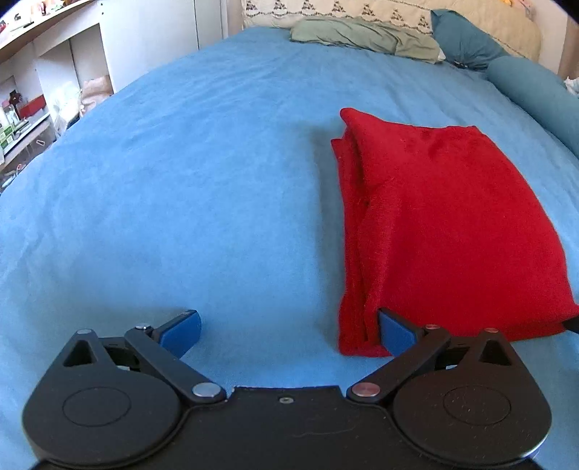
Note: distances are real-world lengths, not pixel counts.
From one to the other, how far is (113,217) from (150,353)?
17.3 cm

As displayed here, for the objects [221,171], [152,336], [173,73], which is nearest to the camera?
[152,336]

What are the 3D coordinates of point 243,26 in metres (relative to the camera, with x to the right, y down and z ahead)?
(-0.252, -1.234, 1.069)

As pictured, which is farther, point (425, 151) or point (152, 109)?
point (152, 109)

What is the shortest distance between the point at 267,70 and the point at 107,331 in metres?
0.563

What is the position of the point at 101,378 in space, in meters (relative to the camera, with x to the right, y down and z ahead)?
(-0.052, 0.035, 0.055)

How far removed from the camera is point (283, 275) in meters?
0.165

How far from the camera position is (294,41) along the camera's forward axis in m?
0.807

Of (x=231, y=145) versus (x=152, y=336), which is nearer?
(x=152, y=336)

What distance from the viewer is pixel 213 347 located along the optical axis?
0.135m

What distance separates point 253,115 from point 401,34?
98.0 centimetres

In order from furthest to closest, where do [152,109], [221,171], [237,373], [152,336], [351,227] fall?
[152,109], [221,171], [351,227], [237,373], [152,336]

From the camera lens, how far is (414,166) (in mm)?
188

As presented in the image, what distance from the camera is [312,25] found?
796 millimetres

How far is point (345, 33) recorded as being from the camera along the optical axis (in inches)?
30.96

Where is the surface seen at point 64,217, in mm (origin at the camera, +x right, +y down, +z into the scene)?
(-224, -35, 196)

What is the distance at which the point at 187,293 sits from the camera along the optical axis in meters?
0.155

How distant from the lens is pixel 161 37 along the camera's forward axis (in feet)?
2.163

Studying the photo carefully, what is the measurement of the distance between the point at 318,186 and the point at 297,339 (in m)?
0.132

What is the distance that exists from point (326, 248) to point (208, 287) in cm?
8.1

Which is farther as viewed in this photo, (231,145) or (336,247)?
(231,145)

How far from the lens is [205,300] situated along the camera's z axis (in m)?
0.152

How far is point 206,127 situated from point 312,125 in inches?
5.11
